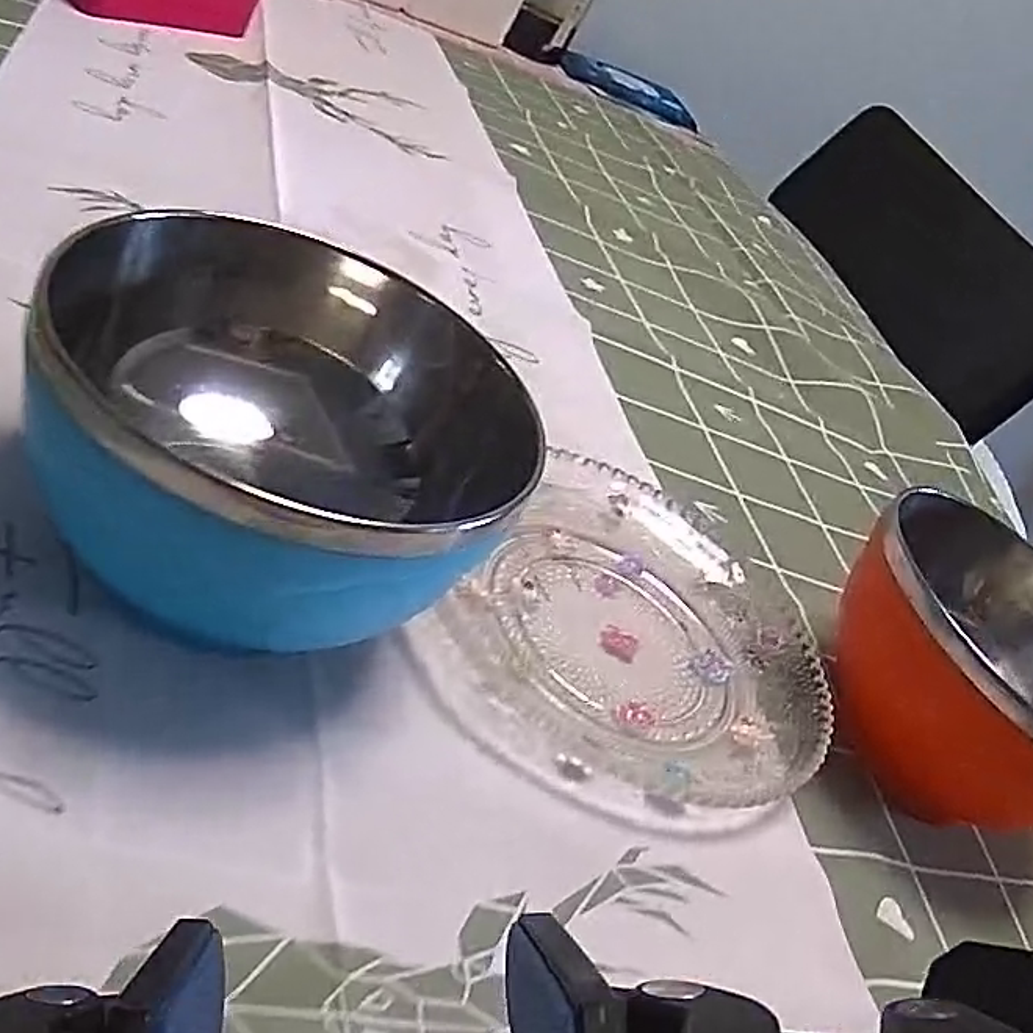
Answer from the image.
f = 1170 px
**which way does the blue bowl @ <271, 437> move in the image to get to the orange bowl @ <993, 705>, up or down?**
down

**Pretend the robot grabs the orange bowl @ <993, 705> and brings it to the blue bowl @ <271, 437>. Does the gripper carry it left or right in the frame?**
left

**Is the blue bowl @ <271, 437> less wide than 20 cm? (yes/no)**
yes

